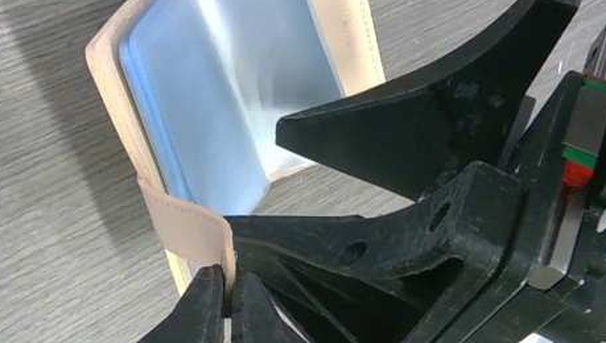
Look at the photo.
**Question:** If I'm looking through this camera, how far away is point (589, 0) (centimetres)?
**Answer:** 42.6

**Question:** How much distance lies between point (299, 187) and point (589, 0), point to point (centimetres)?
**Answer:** 27.1

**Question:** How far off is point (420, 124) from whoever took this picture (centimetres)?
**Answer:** 20.4

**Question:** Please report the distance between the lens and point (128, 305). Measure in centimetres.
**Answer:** 24.1

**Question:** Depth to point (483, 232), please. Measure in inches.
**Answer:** 4.5

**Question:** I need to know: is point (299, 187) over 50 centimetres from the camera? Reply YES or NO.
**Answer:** NO

